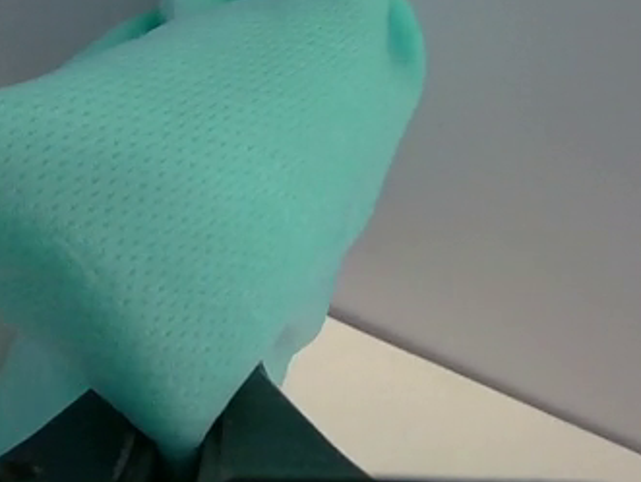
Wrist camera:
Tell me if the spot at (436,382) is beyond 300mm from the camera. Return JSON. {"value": true}
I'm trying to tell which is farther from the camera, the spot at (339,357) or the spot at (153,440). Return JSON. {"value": "spot at (339,357)"}
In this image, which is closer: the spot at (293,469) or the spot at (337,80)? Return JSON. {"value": "spot at (293,469)"}
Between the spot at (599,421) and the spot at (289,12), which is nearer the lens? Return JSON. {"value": "spot at (289,12)"}
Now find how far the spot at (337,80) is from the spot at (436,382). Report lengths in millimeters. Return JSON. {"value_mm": 367}
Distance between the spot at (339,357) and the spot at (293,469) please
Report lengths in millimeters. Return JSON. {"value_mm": 338}
